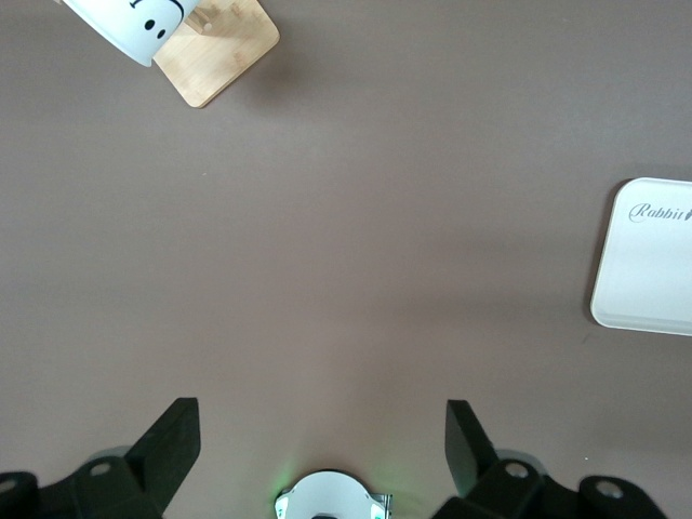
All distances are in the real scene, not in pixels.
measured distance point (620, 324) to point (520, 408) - 19.7 centimeters
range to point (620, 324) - 62.0 centimeters
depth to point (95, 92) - 59.7 centimeters
